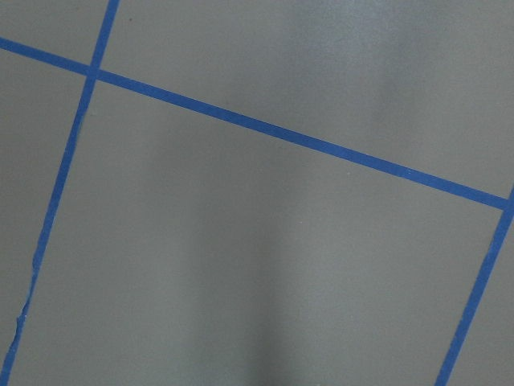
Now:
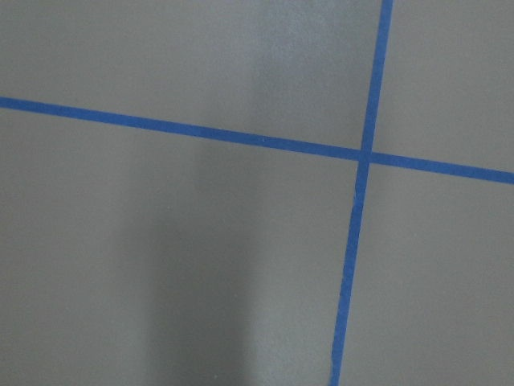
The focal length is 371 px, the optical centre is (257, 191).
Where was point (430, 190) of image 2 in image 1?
out of view
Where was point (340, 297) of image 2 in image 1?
[453, 337]
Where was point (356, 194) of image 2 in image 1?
[492, 241]
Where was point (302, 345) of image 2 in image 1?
[407, 374]
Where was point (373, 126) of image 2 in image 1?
out of view
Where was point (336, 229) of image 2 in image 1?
[464, 272]
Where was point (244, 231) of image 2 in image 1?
[371, 257]
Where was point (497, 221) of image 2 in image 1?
out of view
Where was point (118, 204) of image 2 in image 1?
[251, 210]
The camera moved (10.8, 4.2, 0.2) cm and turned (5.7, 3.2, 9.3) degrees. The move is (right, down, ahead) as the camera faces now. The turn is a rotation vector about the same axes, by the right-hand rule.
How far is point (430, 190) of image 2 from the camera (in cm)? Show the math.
Same point in image 1: out of view, so can't triangulate
Depth ~ 33.2 cm
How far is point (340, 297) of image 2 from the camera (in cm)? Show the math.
Same point in image 1: (453, 337)
Lens distortion: small
Corrected for the turn = (453, 337) rotated by (-5.7, -3.2, -9.3) degrees = (458, 343)
Parallax in x = 458 - 340 = 118 px
Pixels from centre = 458 - 257 = 201 px
Depth = (focal length * move right - pixels from centre * move ahead) / parallax = (371 * 10.8 - 201 * 0.2) / 118 = (4006.8 - 40.2) / 118 = 3966.6 / 118 = 33.6 cm
